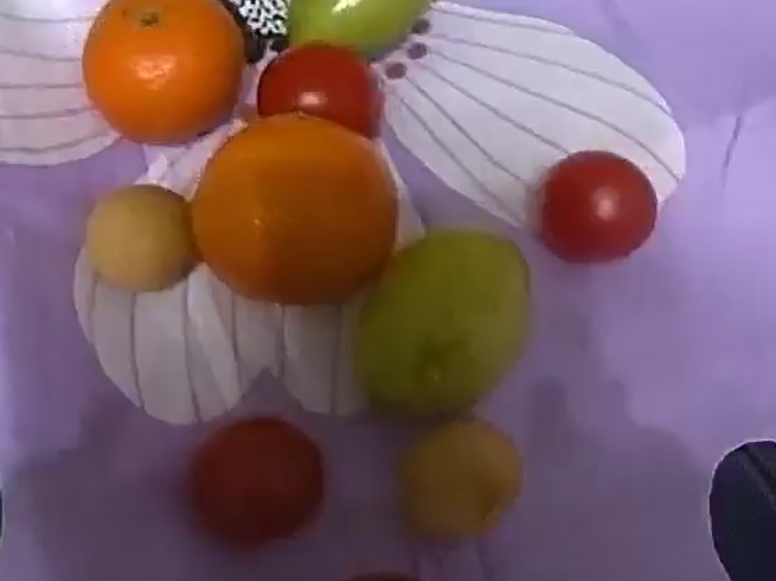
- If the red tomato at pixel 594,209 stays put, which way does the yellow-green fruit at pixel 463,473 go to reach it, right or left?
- right
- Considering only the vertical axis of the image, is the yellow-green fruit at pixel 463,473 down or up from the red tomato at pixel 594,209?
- down
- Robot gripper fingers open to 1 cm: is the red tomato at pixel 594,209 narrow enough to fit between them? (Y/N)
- N
